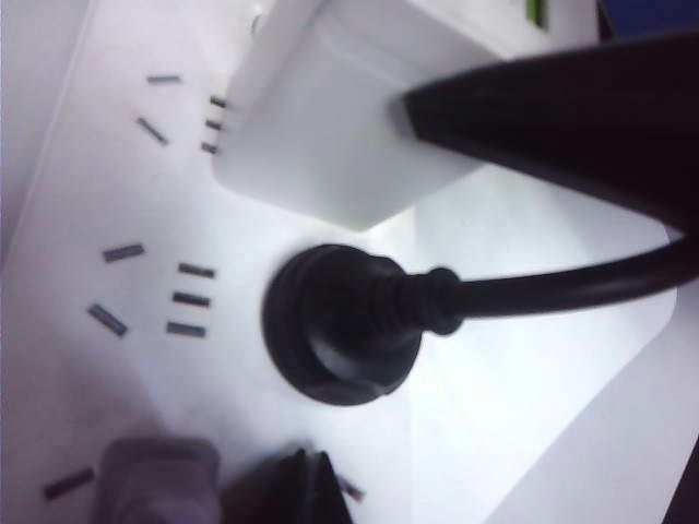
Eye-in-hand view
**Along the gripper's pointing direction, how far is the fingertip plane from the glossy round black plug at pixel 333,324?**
1.6 centimetres

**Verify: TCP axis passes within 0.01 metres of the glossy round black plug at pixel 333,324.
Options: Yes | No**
No

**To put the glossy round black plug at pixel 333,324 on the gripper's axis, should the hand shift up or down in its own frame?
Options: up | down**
up

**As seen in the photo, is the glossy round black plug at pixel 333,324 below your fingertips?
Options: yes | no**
no

